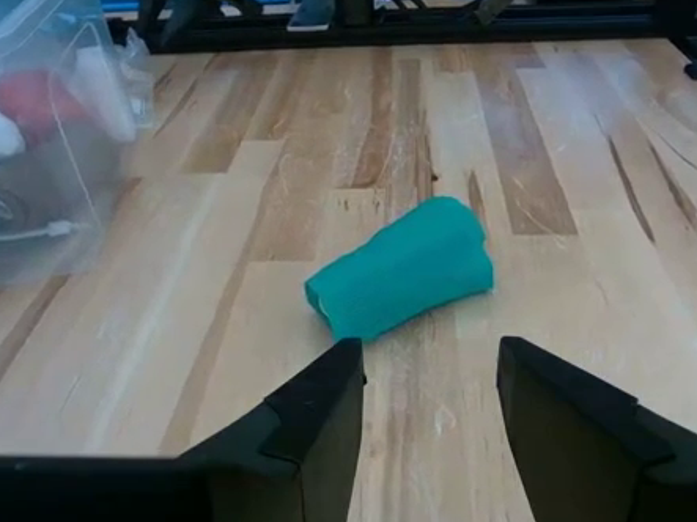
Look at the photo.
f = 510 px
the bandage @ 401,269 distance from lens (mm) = 288
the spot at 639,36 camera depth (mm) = 644
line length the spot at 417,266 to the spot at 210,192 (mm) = 221
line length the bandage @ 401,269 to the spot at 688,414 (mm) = 165
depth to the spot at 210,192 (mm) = 435
